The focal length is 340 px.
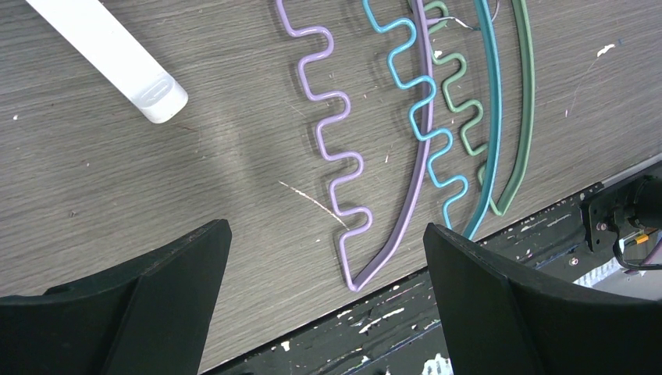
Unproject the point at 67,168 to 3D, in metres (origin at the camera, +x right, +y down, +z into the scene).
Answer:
(-0.171, -0.014, 0.217)

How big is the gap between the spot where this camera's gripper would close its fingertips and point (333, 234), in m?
0.144

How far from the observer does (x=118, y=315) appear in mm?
73

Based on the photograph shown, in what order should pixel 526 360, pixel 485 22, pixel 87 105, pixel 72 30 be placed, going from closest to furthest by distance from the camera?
pixel 526 360 < pixel 72 30 < pixel 87 105 < pixel 485 22

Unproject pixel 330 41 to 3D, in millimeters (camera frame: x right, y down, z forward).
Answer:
(0, -109, 249)

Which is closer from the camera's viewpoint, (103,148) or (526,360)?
(526,360)

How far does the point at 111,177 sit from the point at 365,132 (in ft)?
0.637

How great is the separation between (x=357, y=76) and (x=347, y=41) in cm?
2.9

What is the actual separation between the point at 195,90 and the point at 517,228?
350mm

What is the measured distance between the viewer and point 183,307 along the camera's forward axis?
10.5cm

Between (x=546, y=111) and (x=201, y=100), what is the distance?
0.351 m

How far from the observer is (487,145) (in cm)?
33.3

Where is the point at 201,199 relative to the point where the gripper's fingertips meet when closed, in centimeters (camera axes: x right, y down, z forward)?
(-9.3, -1.1, 10.0)

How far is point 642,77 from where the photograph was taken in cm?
41.5

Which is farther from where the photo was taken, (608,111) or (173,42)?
(608,111)

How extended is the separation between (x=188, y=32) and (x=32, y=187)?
0.142m

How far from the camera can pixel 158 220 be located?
0.241 metres

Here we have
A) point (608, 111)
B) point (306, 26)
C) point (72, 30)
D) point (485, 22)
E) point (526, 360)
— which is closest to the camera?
point (526, 360)

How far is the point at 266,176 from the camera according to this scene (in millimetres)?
265

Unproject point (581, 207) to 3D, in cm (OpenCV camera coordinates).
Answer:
(30.4, 2.1, 40.5)

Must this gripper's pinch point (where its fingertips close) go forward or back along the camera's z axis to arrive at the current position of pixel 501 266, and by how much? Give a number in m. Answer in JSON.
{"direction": "back", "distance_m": 0.057}

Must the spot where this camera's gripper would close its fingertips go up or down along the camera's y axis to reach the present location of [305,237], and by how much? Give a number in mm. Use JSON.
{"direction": "down", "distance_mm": 22}

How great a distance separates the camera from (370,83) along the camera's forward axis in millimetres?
285

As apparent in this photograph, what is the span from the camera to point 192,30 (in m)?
0.232

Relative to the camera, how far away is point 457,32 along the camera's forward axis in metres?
0.310

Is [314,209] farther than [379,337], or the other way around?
[379,337]

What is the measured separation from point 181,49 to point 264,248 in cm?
15.7
